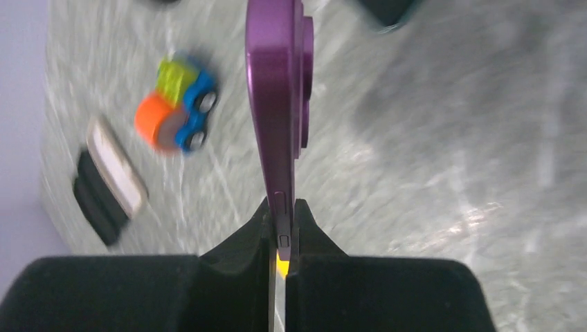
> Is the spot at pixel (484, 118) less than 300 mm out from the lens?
Yes
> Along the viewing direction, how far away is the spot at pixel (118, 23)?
363 mm
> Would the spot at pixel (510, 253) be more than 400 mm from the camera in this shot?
No
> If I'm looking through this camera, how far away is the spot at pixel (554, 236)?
174 mm
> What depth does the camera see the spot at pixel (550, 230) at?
174 mm
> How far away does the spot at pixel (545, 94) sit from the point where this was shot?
159 mm
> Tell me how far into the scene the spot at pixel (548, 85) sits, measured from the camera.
157 mm
